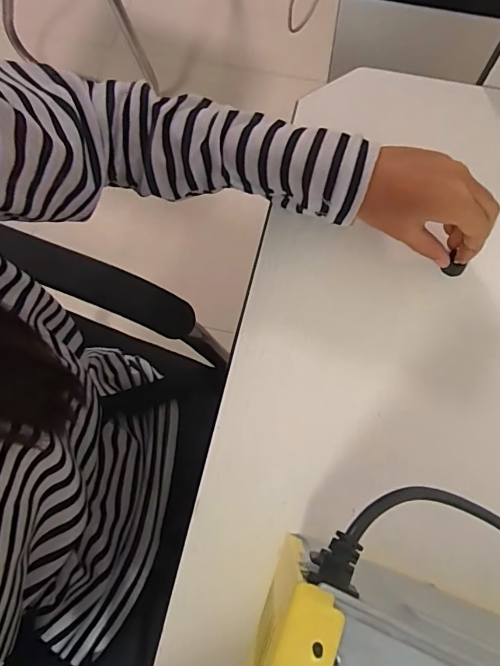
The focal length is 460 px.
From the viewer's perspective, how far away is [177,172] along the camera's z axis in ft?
1.044

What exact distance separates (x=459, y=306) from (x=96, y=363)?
1.199 ft

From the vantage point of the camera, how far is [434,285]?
348mm

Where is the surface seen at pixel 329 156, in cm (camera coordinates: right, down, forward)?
(5.2, -11.5, 28.8)

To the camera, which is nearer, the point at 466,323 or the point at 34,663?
the point at 466,323

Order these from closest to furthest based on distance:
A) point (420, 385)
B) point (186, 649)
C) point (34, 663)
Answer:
point (186, 649) < point (420, 385) < point (34, 663)

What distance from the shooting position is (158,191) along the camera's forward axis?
0.343 meters

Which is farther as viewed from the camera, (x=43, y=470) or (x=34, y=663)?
(x=34, y=663)

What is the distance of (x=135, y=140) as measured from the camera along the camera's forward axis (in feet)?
1.021

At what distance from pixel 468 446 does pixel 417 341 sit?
7.9 cm

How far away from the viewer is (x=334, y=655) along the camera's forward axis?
0.147 m

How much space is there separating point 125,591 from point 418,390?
0.346 m

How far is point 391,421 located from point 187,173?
0.227 m

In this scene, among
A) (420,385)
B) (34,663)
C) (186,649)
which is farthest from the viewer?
(34,663)

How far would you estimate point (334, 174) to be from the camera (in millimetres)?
285

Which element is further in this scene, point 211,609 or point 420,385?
point 420,385

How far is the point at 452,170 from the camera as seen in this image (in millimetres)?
278

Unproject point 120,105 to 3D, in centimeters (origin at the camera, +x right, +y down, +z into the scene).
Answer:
(-8.7, -15.5, 30.5)

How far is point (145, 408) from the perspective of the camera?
0.503 metres

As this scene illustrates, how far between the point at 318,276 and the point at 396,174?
99mm

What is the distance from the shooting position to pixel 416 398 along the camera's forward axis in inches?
12.81

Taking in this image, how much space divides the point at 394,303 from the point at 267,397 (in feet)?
0.401

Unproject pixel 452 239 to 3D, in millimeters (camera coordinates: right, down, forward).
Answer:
(156, -73, 342)
